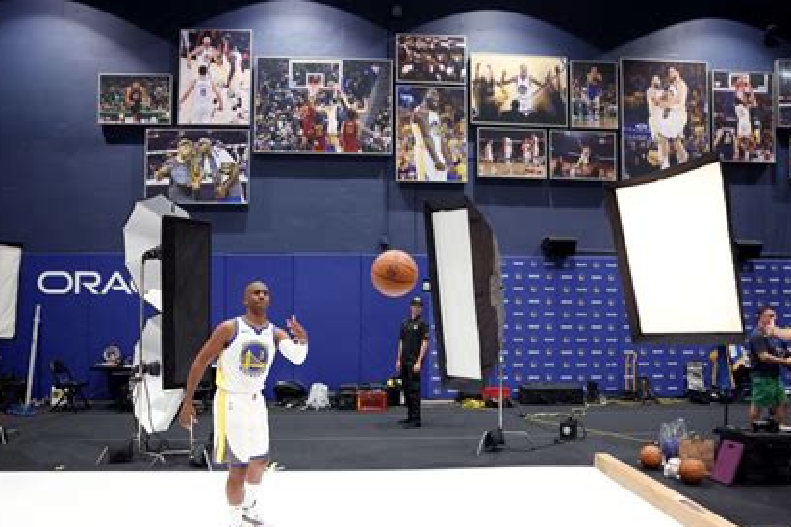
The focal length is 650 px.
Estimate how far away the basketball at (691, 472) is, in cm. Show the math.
Edges: (678, 470), (708, 470)
True span: about 27.1 cm
Span in pixels = 708 - 678 = 30 px
Distance = focal length * true span / span in pixels = 650 * 27.1 / 30 = 587.2 cm
